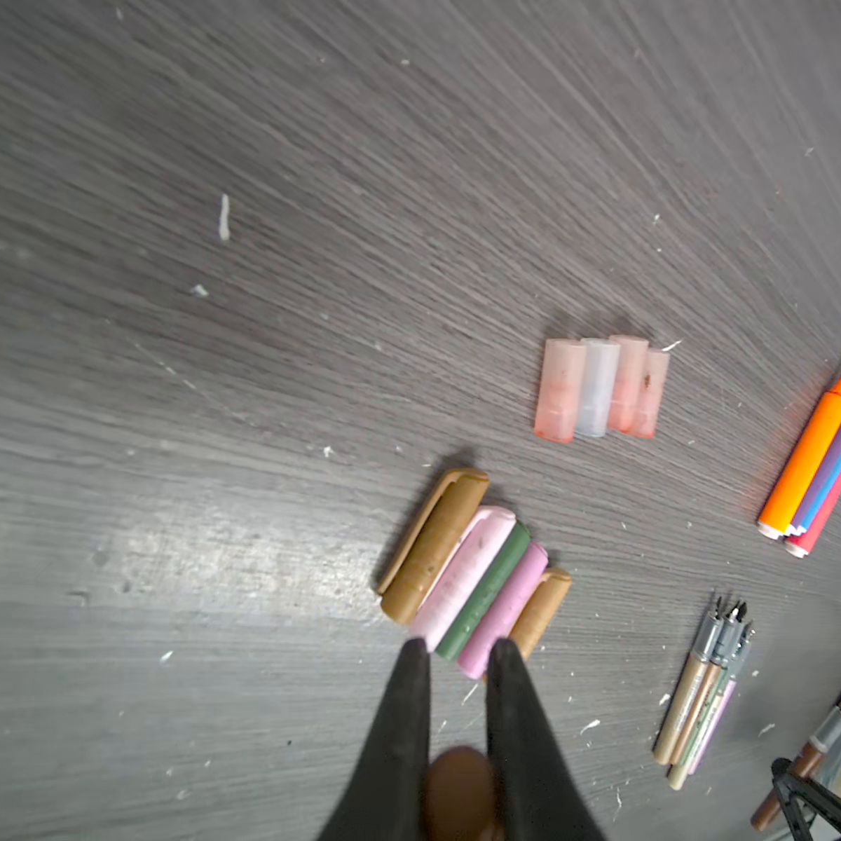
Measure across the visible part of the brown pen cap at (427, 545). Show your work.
Physical size ≈ 5.8 cm
Edge pixels: (387, 615), (473, 469)
Size in the image = √((473 - 387)² + (615 - 469)²) = 169 px
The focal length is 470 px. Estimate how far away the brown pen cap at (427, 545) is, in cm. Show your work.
Distance from the camera = focal length × physical size / size in the image = 470 × 5.8 / 169 = 16.1 cm
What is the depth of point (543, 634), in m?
0.233
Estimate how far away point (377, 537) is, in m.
0.168
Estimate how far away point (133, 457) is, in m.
0.122
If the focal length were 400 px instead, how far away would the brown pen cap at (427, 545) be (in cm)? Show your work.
Distance from the camera = focal length × physical size / size in the image = 400 × 5.8 / 169 = 13.7 cm
